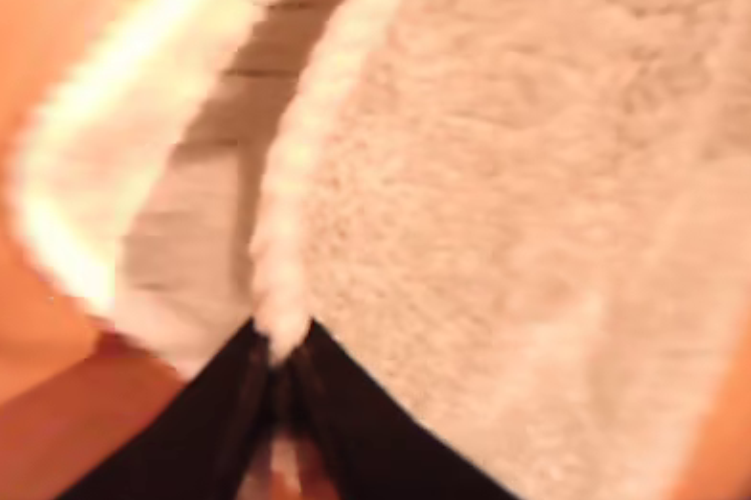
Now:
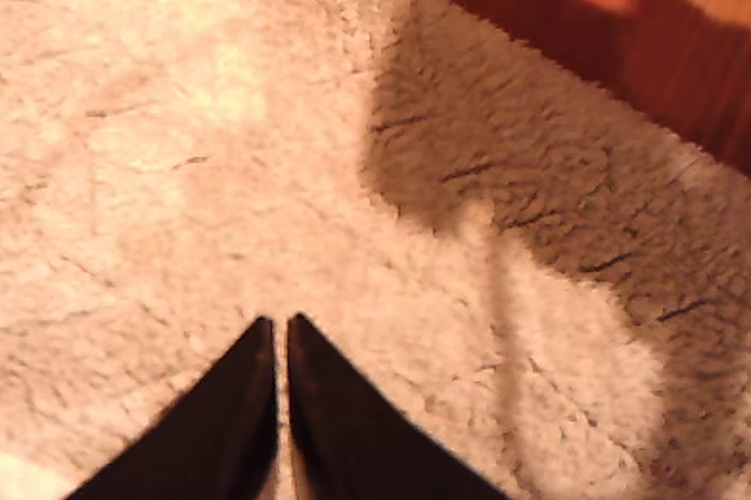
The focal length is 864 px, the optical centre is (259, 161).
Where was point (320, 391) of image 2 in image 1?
on the gripper
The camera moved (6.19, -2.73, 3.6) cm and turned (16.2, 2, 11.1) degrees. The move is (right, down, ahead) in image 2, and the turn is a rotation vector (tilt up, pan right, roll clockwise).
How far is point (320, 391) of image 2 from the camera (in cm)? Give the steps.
Same point in image 1: it moves with the camera, so can't triangulate
Depth: about 10.4 cm
